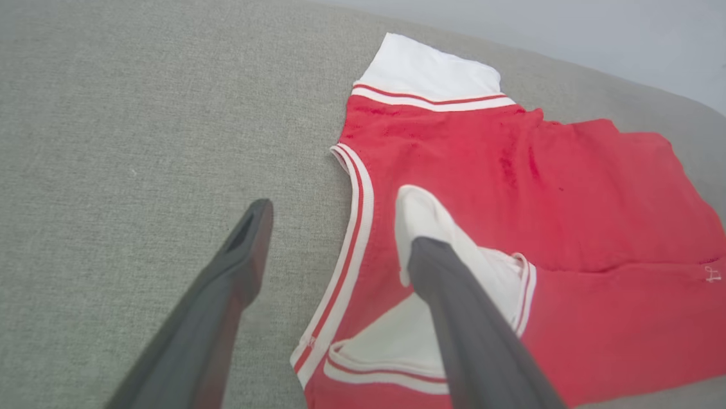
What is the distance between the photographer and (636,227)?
303 mm

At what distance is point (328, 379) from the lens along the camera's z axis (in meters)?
0.180

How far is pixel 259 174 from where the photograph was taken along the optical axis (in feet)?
0.746

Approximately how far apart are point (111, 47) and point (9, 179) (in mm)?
137

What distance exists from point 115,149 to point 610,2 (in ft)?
2.469

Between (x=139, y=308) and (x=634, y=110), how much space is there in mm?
575

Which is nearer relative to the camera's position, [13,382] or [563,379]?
[13,382]

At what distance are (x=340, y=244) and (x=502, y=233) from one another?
131mm

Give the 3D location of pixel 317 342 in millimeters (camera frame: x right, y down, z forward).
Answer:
(-27, 80, 187)

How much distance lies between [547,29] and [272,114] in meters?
0.582

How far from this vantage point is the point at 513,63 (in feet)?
1.293

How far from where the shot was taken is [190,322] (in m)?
0.063

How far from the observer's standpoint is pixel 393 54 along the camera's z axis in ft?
1.063

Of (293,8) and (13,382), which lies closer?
(13,382)

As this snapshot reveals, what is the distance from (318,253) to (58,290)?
5.87 inches

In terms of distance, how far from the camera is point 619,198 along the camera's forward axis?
12.40 inches

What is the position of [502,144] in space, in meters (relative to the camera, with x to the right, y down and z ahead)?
(0.130, -0.056, 0.296)

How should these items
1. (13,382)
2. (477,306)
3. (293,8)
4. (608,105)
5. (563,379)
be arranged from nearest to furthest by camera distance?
(477,306) → (13,382) → (563,379) → (293,8) → (608,105)

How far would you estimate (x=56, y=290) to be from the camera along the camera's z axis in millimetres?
167

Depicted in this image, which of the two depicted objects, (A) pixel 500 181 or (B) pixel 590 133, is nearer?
(A) pixel 500 181

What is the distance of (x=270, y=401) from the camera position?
0.175 m

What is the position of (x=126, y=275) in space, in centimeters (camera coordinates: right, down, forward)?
(-13.8, 4.2, 17.9)

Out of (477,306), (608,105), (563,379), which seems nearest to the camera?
(477,306)
